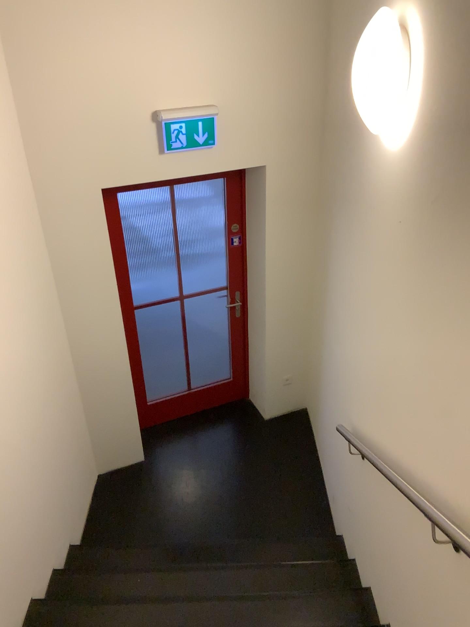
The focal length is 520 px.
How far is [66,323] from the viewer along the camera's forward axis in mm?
3176

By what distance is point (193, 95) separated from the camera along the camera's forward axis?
2896mm

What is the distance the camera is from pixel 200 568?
9.19 feet

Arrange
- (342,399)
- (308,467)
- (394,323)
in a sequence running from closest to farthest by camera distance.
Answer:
(394,323) → (342,399) → (308,467)

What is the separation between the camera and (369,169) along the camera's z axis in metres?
2.26

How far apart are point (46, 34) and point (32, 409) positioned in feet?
5.96

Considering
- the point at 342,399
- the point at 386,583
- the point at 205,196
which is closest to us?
the point at 386,583

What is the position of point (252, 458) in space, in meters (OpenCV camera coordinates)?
(0.14, 1.15, 3.97)

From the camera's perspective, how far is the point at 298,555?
2932 millimetres

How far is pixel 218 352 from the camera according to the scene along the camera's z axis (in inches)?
169

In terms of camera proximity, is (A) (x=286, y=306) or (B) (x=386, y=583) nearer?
(B) (x=386, y=583)

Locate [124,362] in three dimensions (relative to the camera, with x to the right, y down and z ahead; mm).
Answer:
(-743, 380, 3551)

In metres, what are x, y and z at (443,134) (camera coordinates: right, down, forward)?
(0.59, -0.49, 1.47)

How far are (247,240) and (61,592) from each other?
8.06 feet

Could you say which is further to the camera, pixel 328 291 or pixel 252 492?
pixel 252 492

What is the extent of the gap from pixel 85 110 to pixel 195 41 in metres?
0.69

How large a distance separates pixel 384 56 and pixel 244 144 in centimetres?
149

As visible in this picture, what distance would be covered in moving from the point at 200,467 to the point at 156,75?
2675 millimetres

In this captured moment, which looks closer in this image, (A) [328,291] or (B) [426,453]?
(B) [426,453]

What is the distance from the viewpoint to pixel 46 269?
2916 mm

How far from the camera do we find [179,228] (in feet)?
12.0

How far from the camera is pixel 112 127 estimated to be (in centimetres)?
280

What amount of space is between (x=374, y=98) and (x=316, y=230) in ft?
5.79
